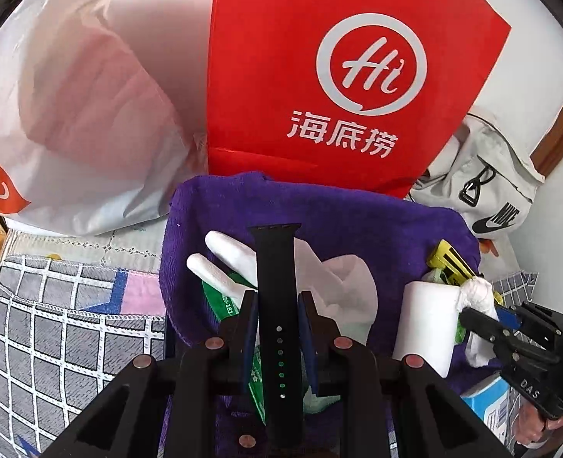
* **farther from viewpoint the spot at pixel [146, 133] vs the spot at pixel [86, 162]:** the spot at pixel [146, 133]
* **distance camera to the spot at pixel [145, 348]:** 5.4 in
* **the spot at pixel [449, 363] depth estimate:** 5.7 in
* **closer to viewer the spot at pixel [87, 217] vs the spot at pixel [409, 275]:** the spot at pixel [87, 217]
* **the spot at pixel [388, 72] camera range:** 5.1 in
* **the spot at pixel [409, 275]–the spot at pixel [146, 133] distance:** 10.8 in
